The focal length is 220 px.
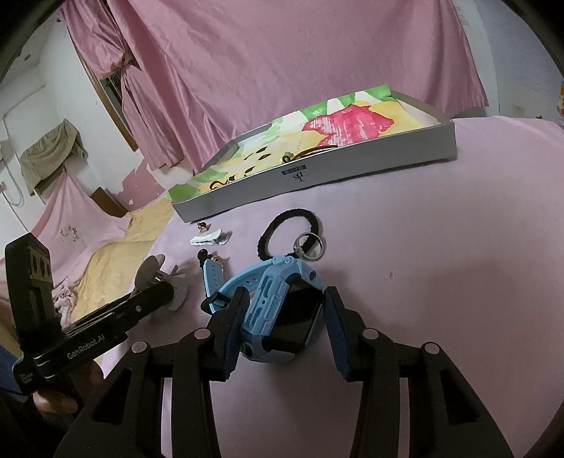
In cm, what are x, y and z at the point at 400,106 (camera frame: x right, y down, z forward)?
(19.2, -21.6, 27.1)

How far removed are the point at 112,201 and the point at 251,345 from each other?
2733 millimetres

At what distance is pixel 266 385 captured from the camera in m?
0.103

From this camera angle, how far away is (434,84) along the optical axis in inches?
23.43

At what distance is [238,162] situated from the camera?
375 millimetres

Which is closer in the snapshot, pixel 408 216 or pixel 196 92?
pixel 408 216

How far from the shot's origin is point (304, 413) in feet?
0.277

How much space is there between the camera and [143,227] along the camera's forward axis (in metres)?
1.484

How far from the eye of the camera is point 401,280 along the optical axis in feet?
0.373

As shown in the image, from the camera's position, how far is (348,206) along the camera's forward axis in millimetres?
175

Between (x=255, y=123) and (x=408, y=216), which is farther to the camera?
(x=255, y=123)

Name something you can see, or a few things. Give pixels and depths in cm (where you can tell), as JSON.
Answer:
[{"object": "silver ring", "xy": [310, 245]}, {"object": "blue watch", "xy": [279, 282], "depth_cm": 9.5}]

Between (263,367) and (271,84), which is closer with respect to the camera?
(263,367)

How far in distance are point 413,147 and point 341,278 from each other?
132 mm

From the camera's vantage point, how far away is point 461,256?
4.01 inches

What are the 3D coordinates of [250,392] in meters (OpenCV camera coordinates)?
(-0.020, 0.091, 0.102)

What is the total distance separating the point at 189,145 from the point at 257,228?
1.023 metres

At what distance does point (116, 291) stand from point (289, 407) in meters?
1.182
